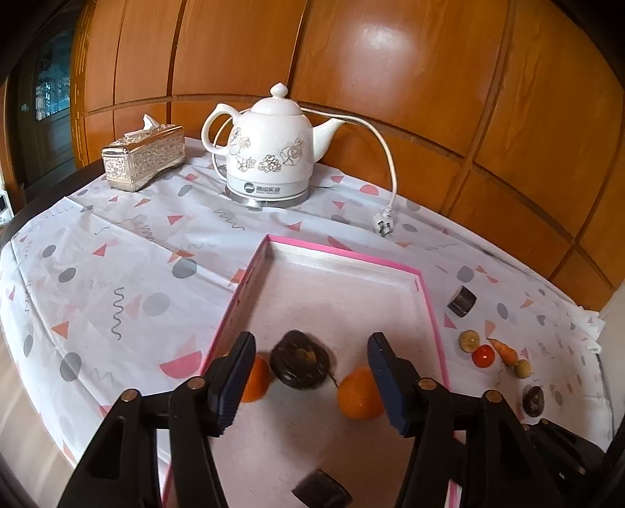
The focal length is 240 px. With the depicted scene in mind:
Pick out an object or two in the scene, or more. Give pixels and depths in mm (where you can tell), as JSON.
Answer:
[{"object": "pink tray", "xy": [426, 297], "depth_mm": 237}, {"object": "dark chunk", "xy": [322, 491]}, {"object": "dark round fruit", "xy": [300, 365], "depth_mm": 158}]

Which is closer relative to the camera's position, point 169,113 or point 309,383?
point 309,383

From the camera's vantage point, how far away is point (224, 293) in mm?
228

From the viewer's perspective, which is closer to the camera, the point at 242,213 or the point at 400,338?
the point at 400,338

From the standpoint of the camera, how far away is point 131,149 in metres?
0.304

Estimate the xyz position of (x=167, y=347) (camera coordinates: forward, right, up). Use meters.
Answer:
(0.173, -0.122, -0.064)

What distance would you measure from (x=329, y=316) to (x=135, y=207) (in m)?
0.361

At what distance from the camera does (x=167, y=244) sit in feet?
0.866

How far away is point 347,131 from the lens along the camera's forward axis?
408mm

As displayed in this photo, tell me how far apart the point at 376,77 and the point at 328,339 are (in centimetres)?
44.5

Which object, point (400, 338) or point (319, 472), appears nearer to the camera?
point (319, 472)

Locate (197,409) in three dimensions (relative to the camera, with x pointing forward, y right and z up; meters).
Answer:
(0.063, -0.037, -0.045)

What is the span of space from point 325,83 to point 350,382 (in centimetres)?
48.8

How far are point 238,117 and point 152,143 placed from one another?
19.5cm

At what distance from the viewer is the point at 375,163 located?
0.432m

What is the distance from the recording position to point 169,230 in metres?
0.287

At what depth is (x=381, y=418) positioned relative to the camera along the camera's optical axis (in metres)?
0.160

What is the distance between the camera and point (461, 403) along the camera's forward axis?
62 millimetres
